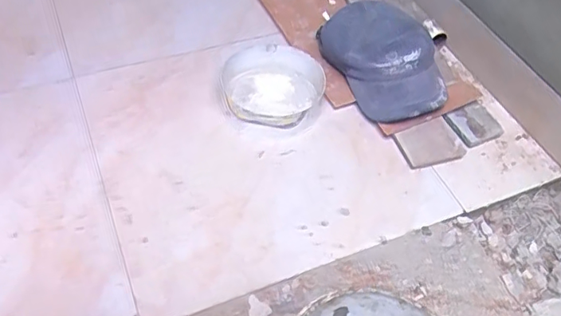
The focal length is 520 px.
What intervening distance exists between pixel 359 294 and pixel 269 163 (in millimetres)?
326

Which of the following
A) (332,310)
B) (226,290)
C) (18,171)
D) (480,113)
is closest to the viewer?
(332,310)

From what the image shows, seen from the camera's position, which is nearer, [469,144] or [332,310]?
[332,310]

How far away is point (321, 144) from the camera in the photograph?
0.835m

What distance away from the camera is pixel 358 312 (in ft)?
1.783

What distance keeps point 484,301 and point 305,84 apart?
436mm

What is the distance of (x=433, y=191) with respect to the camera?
795mm

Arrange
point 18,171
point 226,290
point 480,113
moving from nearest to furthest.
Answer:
point 226,290 < point 18,171 < point 480,113

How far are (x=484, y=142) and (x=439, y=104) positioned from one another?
95mm

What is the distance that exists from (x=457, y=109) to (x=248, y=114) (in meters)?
0.345

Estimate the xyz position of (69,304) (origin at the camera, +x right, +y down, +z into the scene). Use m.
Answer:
(-0.262, 0.182, 0.649)

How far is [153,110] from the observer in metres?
0.854

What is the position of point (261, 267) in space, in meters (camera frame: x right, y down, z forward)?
(-0.026, 0.149, 0.711)

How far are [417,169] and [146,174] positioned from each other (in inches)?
16.52

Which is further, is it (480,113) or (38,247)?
(480,113)

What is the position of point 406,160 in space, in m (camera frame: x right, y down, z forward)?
(0.200, 0.004, 0.825)

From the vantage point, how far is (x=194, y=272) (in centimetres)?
69.3

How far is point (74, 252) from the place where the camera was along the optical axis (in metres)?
0.702

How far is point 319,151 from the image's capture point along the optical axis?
824 millimetres

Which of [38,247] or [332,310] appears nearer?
[332,310]

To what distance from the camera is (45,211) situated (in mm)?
726

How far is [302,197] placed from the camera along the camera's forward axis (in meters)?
0.770

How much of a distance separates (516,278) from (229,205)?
1.371 feet
